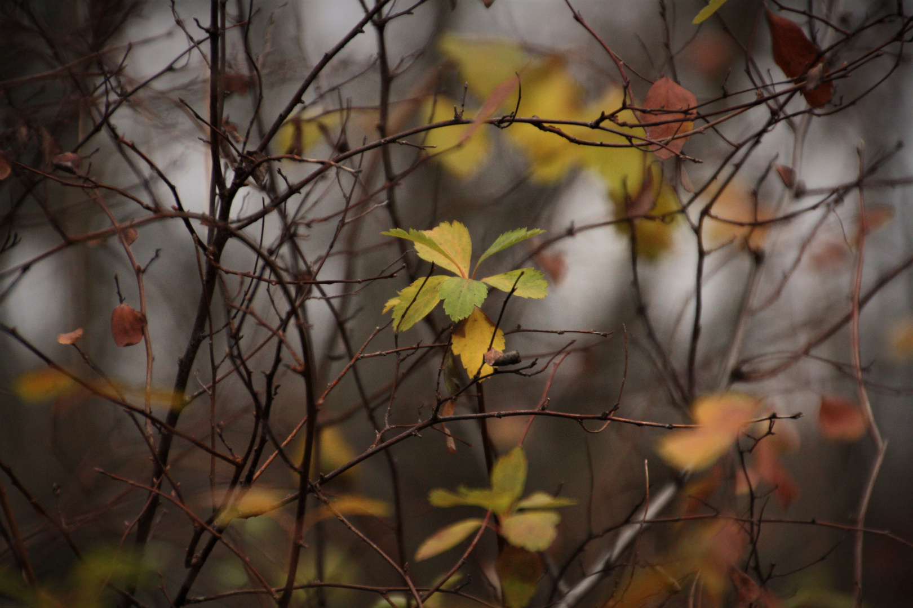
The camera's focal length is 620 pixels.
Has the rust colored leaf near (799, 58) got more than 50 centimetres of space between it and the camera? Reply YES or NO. NO
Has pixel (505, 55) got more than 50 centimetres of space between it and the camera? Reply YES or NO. NO
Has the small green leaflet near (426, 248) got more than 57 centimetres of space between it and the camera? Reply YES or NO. NO
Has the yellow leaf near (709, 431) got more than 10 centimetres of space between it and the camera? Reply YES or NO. YES
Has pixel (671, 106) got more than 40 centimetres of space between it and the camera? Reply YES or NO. NO
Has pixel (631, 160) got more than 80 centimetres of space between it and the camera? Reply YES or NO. NO
